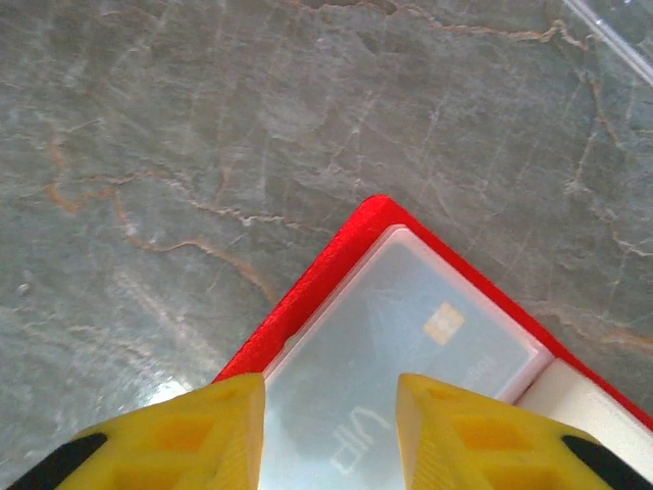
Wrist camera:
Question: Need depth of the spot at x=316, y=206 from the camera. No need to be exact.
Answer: 13 cm

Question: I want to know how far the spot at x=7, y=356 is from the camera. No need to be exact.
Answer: 14 cm

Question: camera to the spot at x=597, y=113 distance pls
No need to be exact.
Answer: 13 cm

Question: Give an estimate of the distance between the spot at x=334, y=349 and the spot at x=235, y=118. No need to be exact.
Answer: 8 cm

